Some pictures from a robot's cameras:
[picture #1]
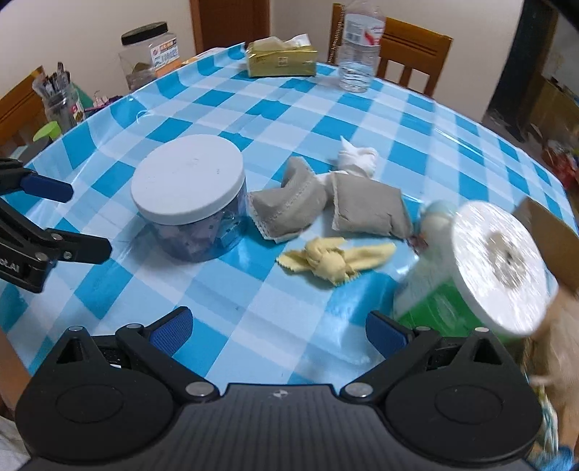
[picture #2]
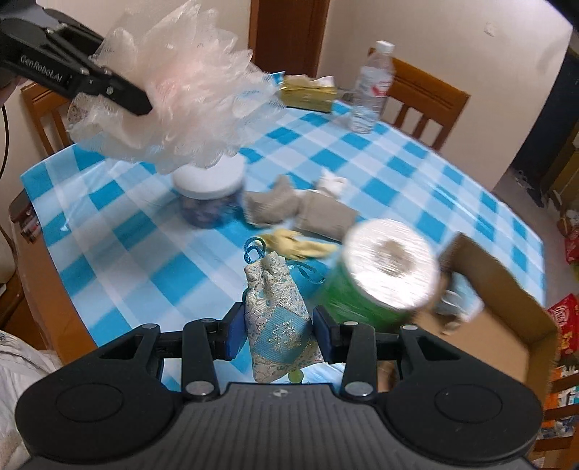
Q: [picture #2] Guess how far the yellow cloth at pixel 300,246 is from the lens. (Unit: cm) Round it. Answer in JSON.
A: {"answer_cm": 33}
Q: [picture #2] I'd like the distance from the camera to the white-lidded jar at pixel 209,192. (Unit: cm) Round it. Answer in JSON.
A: {"answer_cm": 30}
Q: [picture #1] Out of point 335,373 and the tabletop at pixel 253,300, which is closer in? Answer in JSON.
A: {"answer": "point 335,373"}
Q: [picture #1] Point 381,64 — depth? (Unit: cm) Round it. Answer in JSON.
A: {"answer_cm": 66}
